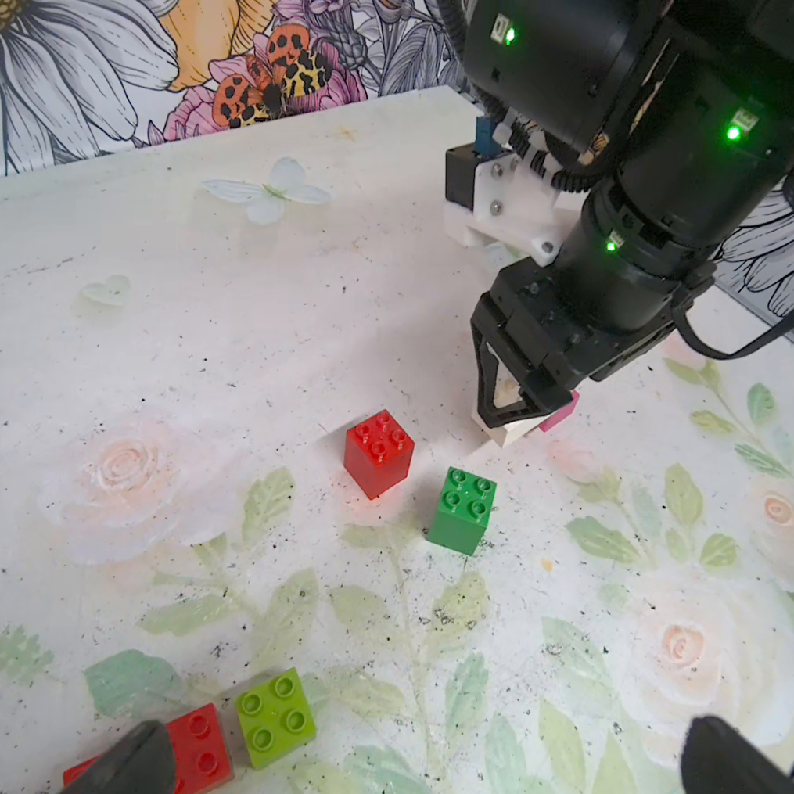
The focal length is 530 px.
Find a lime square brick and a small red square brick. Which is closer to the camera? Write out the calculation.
Lime square brick: pixel (276, 718), depth ≈ 24.9 cm
Small red square brick: pixel (381, 447), depth ≈ 32.3 cm
Depths: 24.9 < 32.3
Closer to the camera: lime square brick
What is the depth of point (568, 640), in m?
0.316
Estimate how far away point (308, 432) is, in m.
0.367
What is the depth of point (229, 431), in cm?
35.6
